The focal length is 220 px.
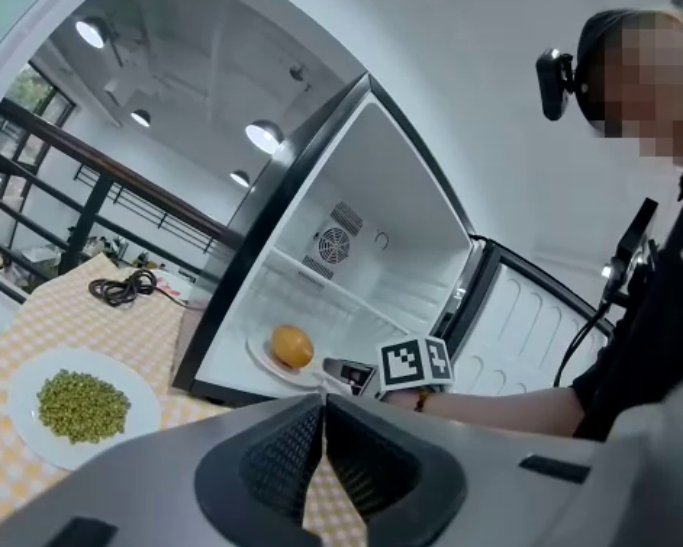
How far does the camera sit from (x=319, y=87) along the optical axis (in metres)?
2.27

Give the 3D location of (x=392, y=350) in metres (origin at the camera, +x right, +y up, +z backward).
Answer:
(0.069, -0.102, -0.281)

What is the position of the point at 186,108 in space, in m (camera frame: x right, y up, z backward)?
(-2.677, 3.021, -2.830)

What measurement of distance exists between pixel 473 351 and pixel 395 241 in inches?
13.55

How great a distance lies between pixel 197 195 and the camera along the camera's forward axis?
12.405ft

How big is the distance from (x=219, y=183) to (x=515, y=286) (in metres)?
4.96

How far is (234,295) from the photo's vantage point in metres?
0.22

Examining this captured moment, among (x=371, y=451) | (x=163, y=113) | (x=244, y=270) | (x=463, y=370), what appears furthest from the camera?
(x=163, y=113)

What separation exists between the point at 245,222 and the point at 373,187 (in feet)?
0.95

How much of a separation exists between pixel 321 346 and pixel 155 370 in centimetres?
40.4

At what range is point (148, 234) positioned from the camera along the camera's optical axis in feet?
12.07

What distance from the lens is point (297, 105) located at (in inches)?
102.46

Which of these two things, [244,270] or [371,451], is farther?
[244,270]

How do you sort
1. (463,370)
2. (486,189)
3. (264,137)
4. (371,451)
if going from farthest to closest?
(264,137) → (486,189) → (463,370) → (371,451)

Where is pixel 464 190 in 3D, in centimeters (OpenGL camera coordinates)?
(109.7, 73.6, -177.7)

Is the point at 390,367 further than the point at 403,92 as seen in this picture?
No

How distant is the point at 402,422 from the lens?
0.236ft

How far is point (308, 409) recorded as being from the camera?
0.09 m

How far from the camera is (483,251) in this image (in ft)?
1.46

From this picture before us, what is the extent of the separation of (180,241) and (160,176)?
1547 mm

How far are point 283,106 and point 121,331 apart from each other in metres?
3.56

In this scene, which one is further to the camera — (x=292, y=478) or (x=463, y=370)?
(x=463, y=370)

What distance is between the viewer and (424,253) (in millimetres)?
548
